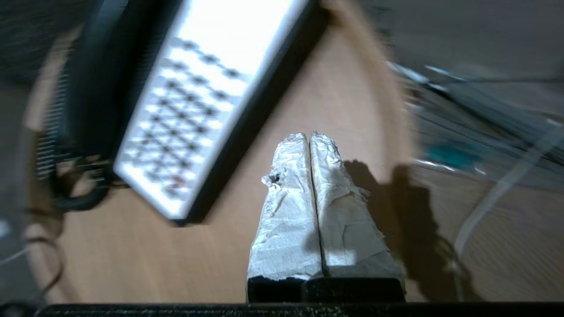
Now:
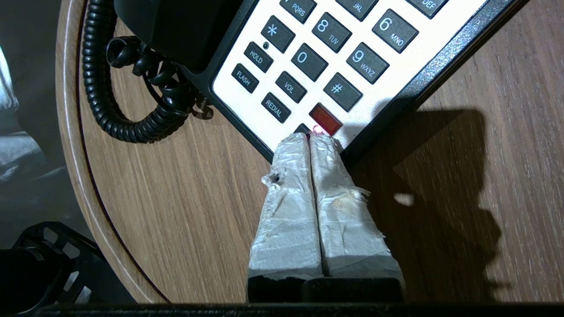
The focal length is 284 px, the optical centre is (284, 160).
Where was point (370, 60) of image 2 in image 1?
[195, 146]
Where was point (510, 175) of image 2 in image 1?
hidden
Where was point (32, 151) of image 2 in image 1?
out of view
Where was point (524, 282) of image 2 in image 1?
hidden
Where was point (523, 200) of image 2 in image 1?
hidden
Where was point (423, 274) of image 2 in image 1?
hidden
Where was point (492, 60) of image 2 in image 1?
[271, 136]
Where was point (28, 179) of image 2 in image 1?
out of view
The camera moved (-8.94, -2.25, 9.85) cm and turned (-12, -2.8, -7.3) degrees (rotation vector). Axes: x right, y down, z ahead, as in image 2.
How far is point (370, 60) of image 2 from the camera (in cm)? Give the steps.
In image 1: (195, 146)
Lens distortion: small
With the camera's turn undone = (195, 146) rotated by (12, 2.8, 7.3) degrees = (213, 75)
Shift in x = 213 - 370 = -157 px
Pixels from centre = 213 - 284 = -71 px
Depth = (focal length · move right - pixels from centre · move ahead) / shift = (284 · (-8.94) - (-71) · 9.85) / (-157) = (-2538.96 - (-699.35)) / (-157) = -1839.61 / (-157) = 11.7 cm
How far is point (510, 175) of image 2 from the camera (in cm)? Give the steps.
In image 1: hidden, so can't triangulate
Estimated depth ≈ 13.3 cm
